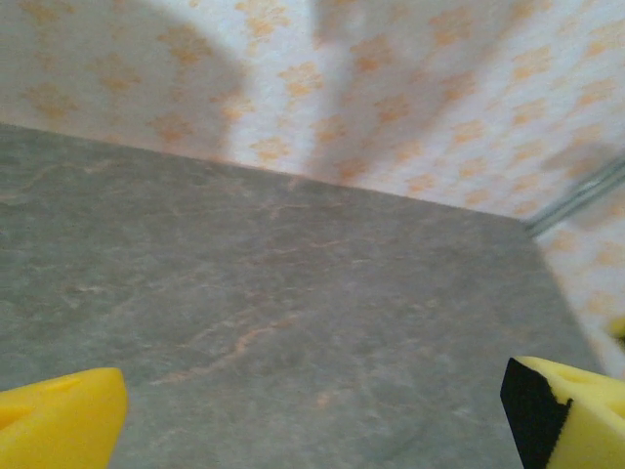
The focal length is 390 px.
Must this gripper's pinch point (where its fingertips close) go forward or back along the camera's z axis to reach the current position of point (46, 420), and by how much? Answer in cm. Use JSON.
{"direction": "back", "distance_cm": 2.5}

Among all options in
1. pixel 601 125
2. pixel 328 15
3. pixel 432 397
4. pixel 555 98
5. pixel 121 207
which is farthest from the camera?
pixel 601 125

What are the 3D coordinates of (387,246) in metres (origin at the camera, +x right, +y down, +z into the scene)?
(0.129, 0.018, 0.623)

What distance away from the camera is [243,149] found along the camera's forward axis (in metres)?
0.574

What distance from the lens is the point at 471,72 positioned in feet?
1.690

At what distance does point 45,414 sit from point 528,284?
31.74 inches

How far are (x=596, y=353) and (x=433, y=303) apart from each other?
361mm

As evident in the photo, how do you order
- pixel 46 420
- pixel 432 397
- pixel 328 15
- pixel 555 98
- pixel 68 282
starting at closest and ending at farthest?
pixel 46 420 → pixel 68 282 → pixel 328 15 → pixel 432 397 → pixel 555 98

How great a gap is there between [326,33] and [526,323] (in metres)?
0.569

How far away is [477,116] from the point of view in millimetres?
582

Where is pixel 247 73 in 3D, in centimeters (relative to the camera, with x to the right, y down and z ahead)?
(-7.5, -20.0, 47.4)

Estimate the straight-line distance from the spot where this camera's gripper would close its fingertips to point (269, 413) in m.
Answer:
0.350

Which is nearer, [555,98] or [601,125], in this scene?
[555,98]

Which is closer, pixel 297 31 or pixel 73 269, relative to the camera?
pixel 73 269

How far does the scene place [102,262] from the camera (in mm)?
421

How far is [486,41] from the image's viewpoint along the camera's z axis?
1.572 feet

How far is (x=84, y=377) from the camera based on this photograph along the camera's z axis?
8.4 cm

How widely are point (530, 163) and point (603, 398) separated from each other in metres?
0.734

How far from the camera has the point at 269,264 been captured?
51.0 centimetres

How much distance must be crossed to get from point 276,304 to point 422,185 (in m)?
0.376

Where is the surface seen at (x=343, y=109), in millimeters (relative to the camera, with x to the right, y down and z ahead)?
(50, -176, 539)

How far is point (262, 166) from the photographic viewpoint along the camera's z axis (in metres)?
0.602

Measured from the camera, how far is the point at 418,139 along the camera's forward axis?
0.605 meters

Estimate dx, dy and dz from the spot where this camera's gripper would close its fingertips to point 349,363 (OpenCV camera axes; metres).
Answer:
(0.050, 0.125, 0.383)

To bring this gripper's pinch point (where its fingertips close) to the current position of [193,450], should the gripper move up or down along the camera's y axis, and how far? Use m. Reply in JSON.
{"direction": "down", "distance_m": 0.168}

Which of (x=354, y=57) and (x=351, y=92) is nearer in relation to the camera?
(x=354, y=57)

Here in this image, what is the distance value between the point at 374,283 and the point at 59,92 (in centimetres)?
47.9
